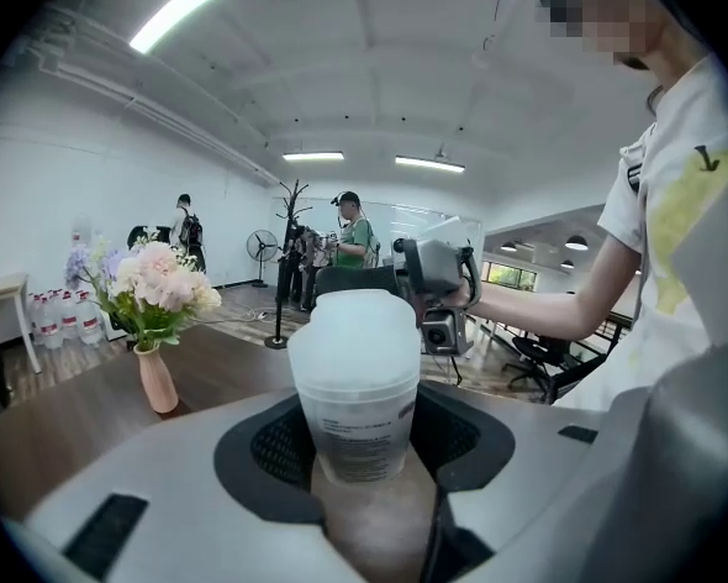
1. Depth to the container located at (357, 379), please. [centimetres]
about 5.8 centimetres
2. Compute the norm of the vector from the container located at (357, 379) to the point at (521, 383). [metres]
about 2.489 metres
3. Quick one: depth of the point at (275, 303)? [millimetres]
about 3114 millimetres
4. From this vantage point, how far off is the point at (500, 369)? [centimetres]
about 184.7 centimetres
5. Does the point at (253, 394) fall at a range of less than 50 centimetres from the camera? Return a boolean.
true
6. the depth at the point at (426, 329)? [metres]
about 0.175 metres
